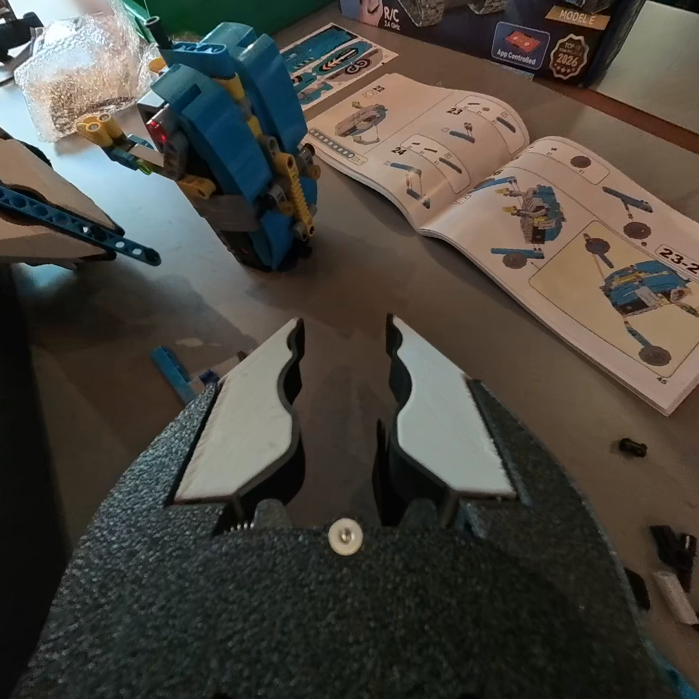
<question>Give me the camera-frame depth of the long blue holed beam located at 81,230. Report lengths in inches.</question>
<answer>6.1 in.</answer>
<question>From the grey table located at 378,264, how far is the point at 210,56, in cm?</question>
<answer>13.9 cm.</answer>
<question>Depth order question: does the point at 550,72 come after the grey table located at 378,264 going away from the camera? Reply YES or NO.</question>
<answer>YES.</answer>
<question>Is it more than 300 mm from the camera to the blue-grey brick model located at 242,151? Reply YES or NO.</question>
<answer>NO.</answer>
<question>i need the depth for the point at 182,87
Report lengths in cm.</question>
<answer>12.4 cm.</answer>
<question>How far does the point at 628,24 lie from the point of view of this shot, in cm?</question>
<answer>24.1 cm.</answer>
